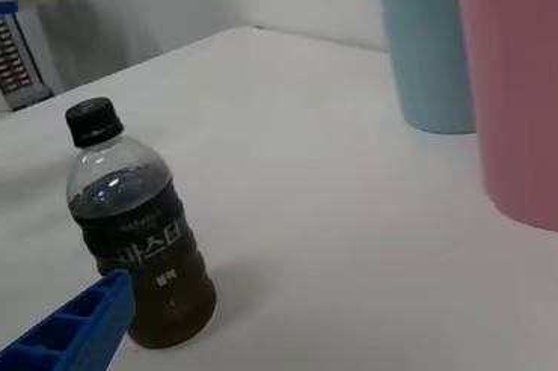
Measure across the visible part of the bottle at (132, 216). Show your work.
Actual span ~ 18.3 cm
Edges: (78, 105), (191, 337)
Apparent span = sqrt((191 - 78)**2 + (337 - 105)**2) = 258 px
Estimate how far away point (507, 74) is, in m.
0.435
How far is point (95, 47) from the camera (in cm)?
223.4
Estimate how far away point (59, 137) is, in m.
0.844
